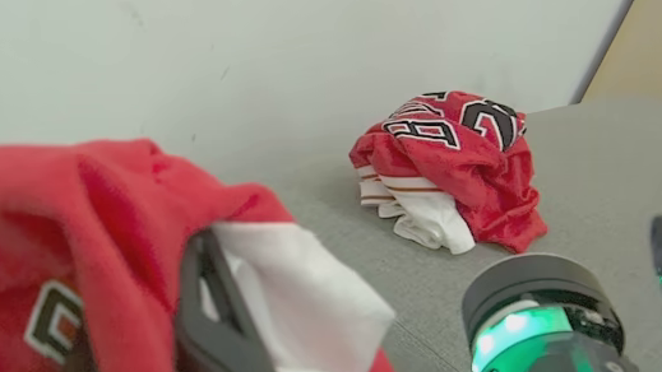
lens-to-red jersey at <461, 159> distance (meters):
0.554
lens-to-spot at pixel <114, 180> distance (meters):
0.076
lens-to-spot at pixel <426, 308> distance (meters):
0.533
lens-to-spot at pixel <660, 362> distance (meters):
0.514
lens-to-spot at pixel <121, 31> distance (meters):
0.676
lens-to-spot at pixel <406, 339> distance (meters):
0.515
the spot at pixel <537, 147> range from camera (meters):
0.824
